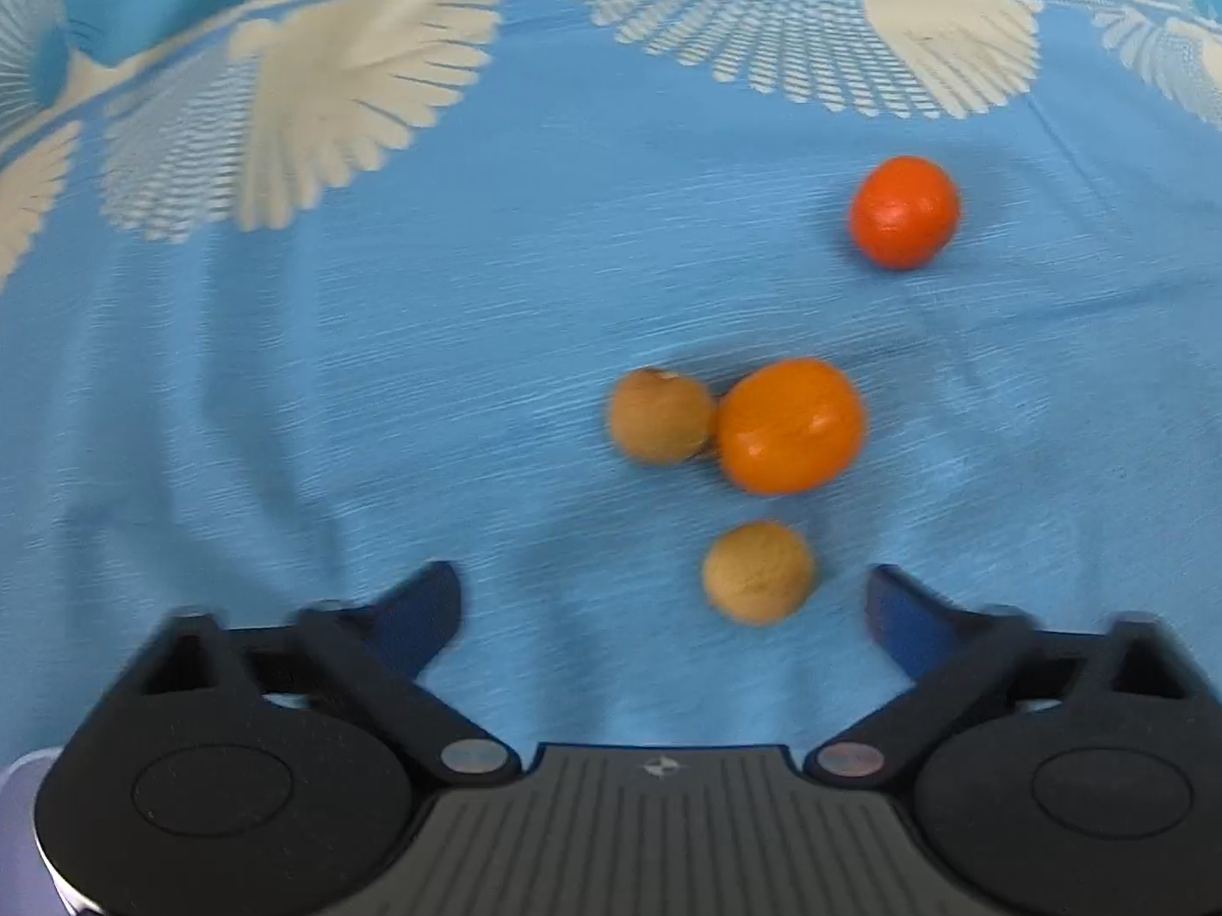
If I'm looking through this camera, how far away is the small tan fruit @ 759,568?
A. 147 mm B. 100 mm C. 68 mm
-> A. 147 mm
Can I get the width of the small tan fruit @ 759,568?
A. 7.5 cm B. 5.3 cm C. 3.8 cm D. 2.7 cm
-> D. 2.7 cm
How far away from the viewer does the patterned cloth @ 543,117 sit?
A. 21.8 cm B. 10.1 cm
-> A. 21.8 cm
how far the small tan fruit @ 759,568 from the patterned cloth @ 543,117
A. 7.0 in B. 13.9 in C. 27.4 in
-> A. 7.0 in
